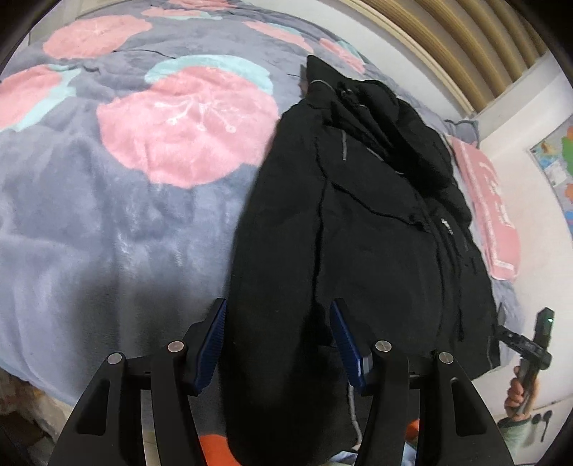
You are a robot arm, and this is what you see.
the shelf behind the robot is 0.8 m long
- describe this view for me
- A black garment is spread over grey bedding with a pink floral pattern, with black gripper fingers in the foreground and another gripper at the right edge.
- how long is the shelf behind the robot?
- 0.8 m
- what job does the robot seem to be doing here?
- It seems to be handling or folding a dark garment laid out on a bed.
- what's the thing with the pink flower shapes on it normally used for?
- It's bedding, normally used to cover a bed and keep someone warm.
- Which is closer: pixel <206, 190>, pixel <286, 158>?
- pixel <206, 190>
